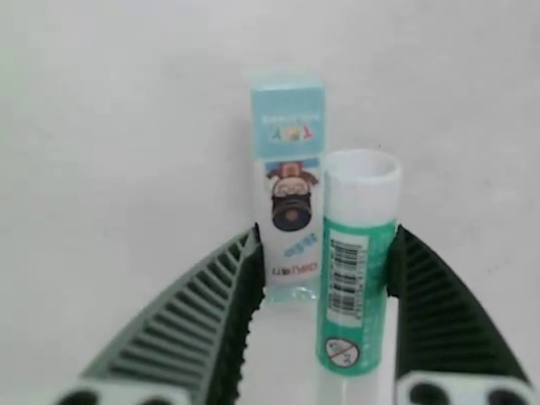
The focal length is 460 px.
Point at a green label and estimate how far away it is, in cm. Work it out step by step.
Pixel: (353, 273)
Endpoints: (320, 294), (385, 299)
Apparent span = √((385 - 320)² + (299 - 294)²) = 65 px
Actual span ≈ 1.8 cm
Distance from the camera = focal length × actual span / apparent span = 460 × 1.8 / 65 = 12.7 cm
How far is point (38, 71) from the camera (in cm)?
14.0
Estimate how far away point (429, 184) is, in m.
0.154
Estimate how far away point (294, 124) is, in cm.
11.3
